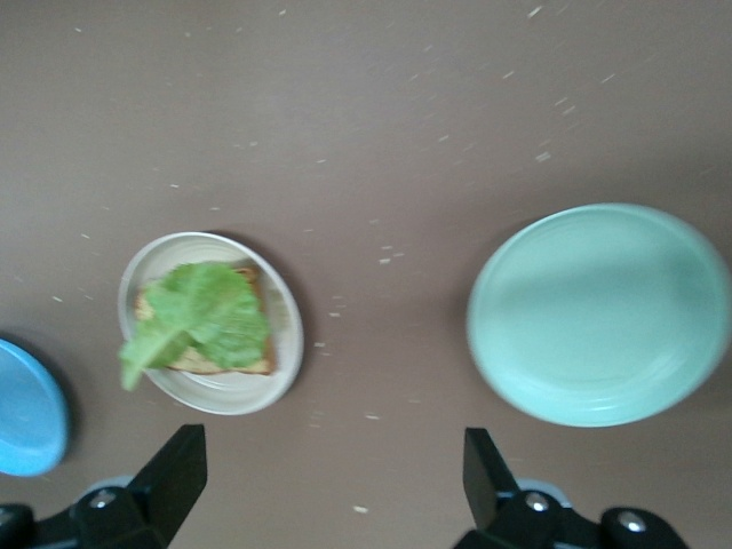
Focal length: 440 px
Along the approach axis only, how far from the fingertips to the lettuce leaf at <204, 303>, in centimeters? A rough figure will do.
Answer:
26 centimeters in the pointing direction.
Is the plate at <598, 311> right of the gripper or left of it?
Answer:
Right, I think.
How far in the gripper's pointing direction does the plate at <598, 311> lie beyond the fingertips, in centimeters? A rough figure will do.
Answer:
It's 22 centimeters.
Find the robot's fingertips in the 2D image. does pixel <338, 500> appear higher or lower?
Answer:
Pixel <338, 500> is lower in the 2D image.
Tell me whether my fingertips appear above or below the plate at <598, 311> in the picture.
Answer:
In the picture, the fingertips are below the plate at <598, 311>.
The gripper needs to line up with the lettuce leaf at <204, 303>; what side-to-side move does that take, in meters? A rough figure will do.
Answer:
My estimate is 0.14 meters left.
